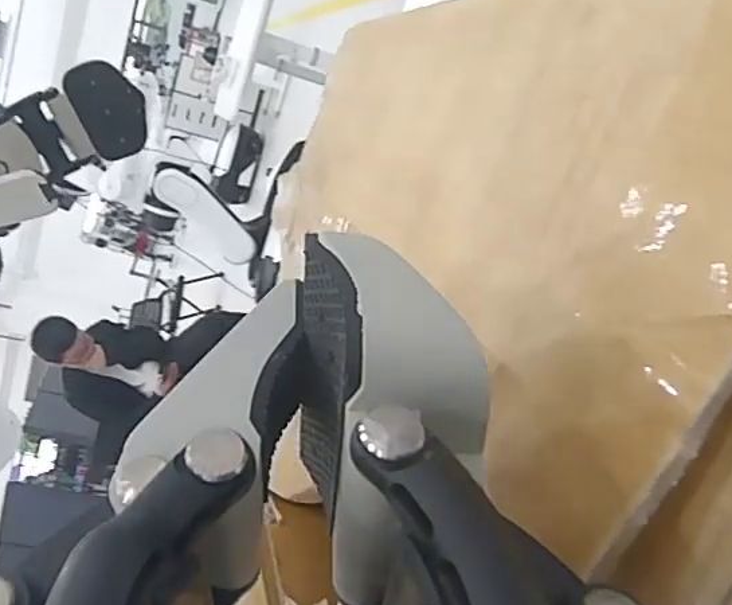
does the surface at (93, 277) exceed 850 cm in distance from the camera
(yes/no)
no
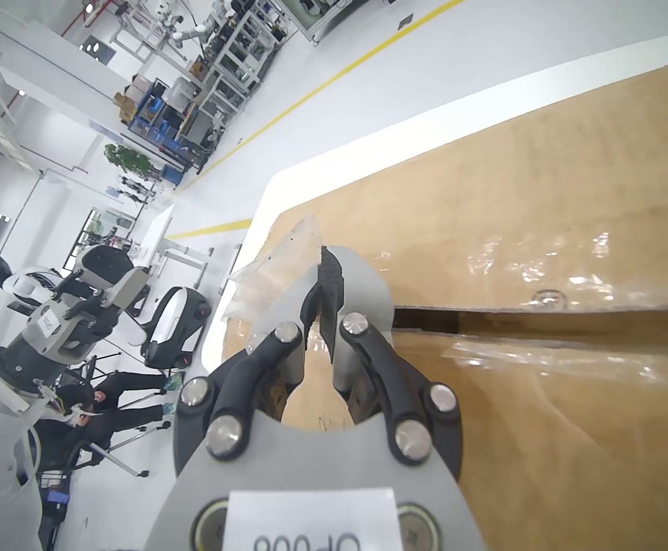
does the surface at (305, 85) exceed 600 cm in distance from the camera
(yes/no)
no
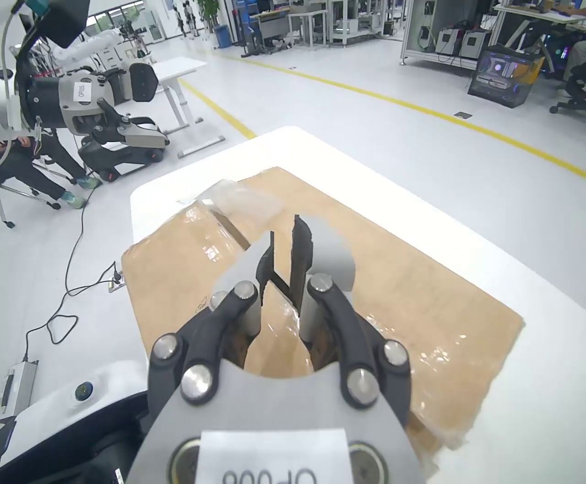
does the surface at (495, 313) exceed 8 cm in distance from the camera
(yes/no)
yes
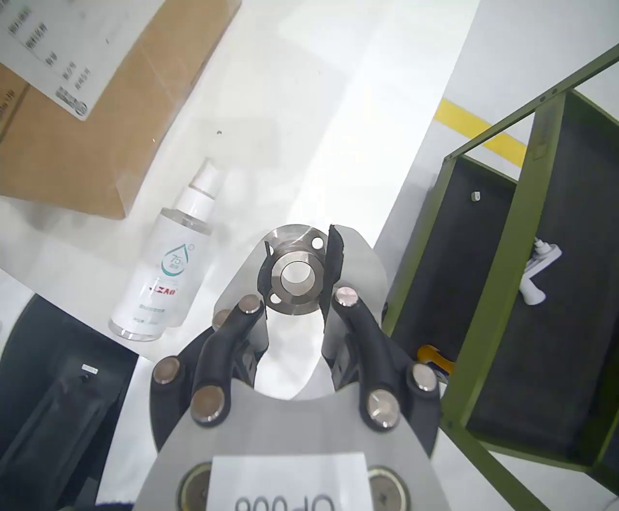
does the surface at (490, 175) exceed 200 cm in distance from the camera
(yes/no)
no
